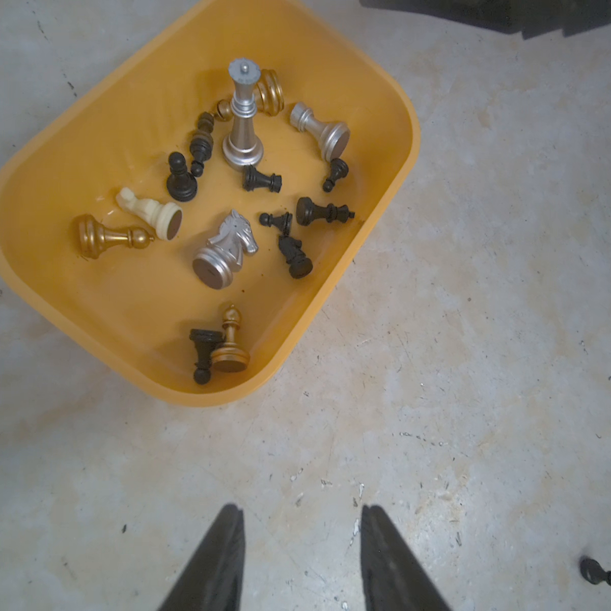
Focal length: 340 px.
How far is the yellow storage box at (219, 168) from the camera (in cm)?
20.4
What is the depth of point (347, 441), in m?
0.24
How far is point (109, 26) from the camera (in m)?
0.27
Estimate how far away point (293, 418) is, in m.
0.23
